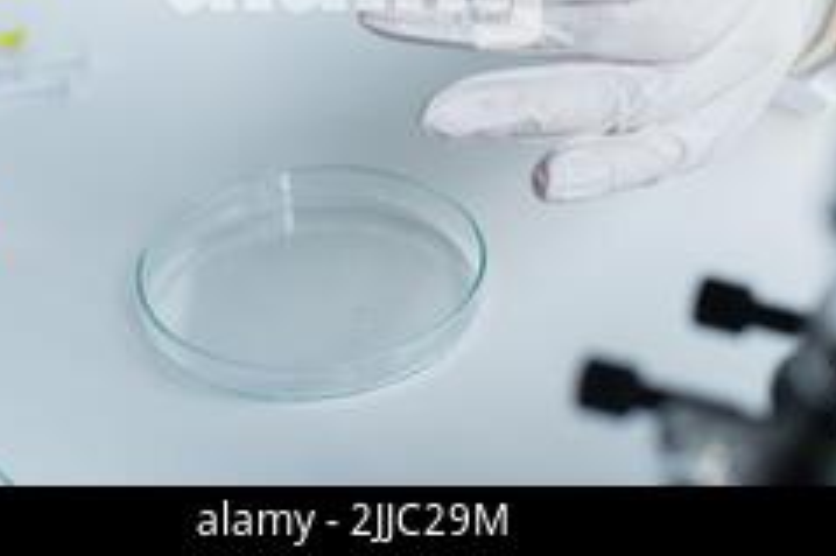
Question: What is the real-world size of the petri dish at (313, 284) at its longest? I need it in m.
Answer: 0.093 m

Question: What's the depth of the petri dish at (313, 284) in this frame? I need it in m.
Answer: 0.711 m

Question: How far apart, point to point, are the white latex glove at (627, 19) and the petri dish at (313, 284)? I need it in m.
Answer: 0.112 m

